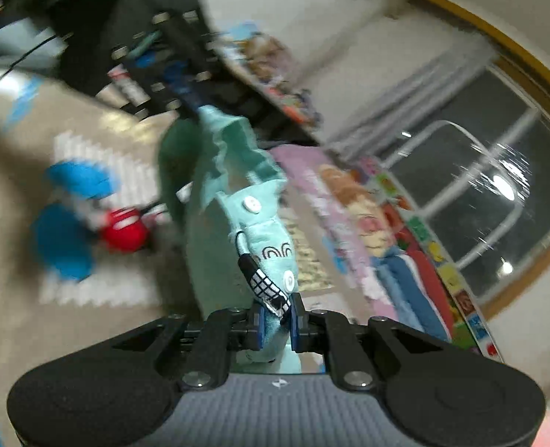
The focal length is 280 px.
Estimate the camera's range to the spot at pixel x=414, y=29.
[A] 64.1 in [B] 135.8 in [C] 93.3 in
[A]

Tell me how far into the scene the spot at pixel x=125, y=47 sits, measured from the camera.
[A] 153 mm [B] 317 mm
[A]

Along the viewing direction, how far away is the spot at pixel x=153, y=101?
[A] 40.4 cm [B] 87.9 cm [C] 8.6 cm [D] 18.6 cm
[D]

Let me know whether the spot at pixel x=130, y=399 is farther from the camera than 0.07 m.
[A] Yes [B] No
[B]

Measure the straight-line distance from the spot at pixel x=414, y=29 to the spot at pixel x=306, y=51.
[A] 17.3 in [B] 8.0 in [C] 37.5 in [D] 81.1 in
[C]

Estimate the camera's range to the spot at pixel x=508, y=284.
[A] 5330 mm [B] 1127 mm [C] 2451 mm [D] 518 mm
[B]

